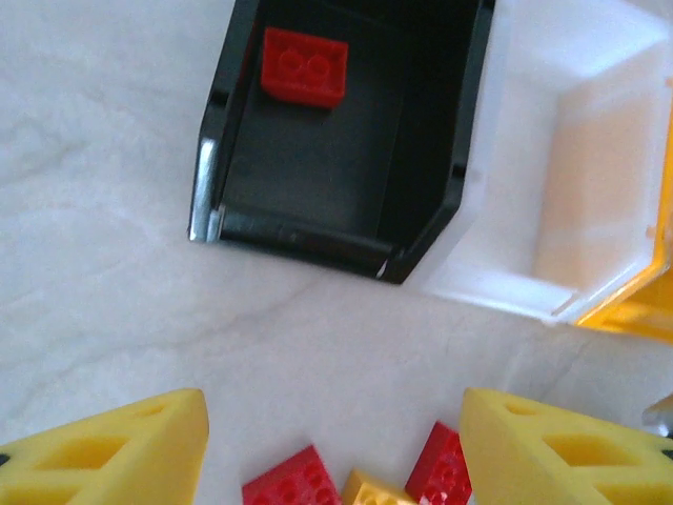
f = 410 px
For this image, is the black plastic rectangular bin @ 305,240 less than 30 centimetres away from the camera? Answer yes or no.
yes

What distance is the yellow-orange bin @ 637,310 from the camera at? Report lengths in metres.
0.261 metres

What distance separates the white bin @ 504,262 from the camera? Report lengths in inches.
11.3 inches

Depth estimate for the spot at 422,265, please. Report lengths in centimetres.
22.3 centimetres

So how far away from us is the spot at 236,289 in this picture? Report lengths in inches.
9.5 inches

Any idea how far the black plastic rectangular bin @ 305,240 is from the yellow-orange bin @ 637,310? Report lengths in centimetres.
21.9 centimetres

